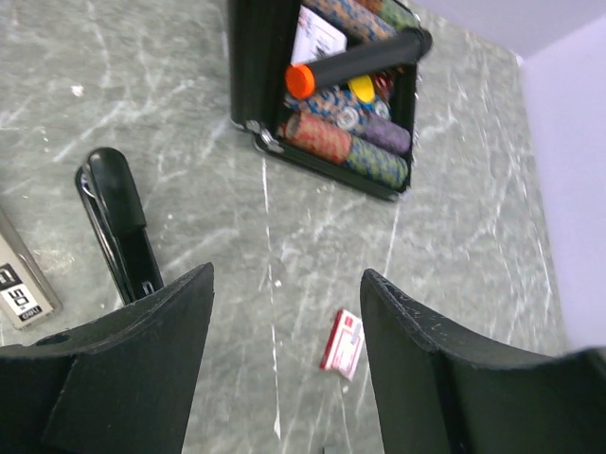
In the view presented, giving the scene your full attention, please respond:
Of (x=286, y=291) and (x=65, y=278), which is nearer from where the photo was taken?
(x=65, y=278)

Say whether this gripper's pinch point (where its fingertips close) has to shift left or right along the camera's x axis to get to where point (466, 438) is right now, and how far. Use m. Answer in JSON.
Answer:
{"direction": "right", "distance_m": 0.033}

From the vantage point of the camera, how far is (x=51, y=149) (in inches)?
11.97

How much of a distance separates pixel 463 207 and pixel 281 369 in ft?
1.259

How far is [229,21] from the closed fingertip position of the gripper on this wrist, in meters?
0.181

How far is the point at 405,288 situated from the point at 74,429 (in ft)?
1.500

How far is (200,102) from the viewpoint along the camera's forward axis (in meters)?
0.381

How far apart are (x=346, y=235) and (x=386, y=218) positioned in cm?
7.4

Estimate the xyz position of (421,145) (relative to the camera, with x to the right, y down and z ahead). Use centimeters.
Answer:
(17.9, -12.6, 55.3)

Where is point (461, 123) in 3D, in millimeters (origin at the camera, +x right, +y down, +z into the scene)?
(268, -178, 618)

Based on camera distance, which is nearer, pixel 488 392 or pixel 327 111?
pixel 488 392

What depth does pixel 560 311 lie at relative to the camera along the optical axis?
0.677 metres

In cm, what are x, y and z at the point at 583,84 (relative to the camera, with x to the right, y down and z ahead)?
(53.2, -27.3, 69.2)

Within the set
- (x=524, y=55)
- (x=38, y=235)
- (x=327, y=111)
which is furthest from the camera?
(x=524, y=55)

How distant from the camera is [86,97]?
1.067 feet

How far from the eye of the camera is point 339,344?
40.2cm

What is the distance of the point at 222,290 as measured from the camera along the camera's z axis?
0.359 metres

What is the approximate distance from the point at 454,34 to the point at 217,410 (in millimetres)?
698

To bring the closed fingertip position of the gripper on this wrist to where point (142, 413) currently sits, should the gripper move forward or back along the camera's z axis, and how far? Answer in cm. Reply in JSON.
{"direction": "back", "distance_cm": 6.5}

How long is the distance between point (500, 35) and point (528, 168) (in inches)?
10.32

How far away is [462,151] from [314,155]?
32.0 centimetres

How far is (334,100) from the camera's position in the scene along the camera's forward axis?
421mm

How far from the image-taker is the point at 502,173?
65.6cm

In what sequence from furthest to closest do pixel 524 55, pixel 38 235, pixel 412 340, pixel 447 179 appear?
pixel 524 55
pixel 447 179
pixel 38 235
pixel 412 340

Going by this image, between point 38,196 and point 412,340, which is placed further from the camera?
point 38,196

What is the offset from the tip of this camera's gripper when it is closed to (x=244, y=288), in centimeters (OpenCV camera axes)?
(-5.1, 4.1, 22.1)

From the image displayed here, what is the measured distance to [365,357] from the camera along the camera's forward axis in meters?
0.432
